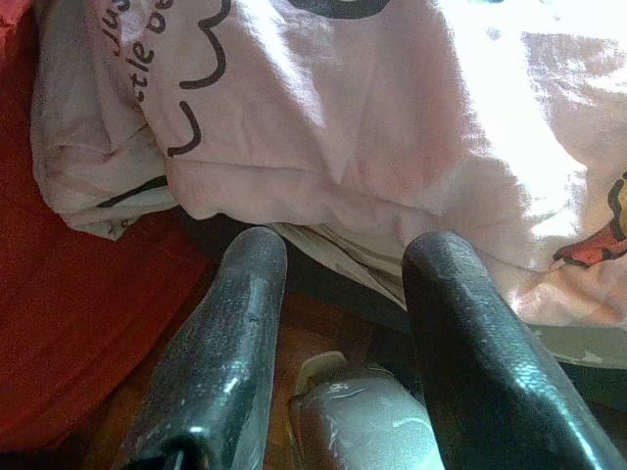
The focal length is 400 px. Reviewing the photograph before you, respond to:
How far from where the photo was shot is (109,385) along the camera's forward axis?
49.3 centimetres

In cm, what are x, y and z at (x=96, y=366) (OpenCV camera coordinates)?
(-24.6, 15.1, 45.2)

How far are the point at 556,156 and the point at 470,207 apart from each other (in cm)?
4.8

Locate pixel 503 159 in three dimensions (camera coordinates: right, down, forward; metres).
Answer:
(0.086, -0.034, 0.176)

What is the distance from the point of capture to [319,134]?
7.89 inches

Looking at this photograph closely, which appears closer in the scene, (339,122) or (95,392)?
(339,122)

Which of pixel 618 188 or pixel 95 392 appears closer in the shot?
pixel 618 188

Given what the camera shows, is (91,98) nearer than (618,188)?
No

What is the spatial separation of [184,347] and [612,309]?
0.21m

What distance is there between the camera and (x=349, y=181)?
212 millimetres

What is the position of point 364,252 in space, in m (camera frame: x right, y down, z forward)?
(0.041, 0.013, 0.301)

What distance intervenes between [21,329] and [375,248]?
12.30 inches

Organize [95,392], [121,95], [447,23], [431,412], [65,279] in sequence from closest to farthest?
[431,412]
[447,23]
[121,95]
[65,279]
[95,392]

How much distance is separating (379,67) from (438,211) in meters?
0.08

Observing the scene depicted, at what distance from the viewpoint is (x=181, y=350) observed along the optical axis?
0.06 meters

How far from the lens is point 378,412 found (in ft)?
0.61

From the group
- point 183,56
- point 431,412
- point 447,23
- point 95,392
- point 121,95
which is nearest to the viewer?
point 431,412

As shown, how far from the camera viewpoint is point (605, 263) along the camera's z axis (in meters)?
0.18

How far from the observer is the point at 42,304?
35.6 centimetres

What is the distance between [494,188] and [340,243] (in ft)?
0.50

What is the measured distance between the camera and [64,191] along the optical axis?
0.29m

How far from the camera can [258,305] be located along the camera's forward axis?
6.7 cm

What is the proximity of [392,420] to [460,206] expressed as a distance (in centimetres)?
10.6
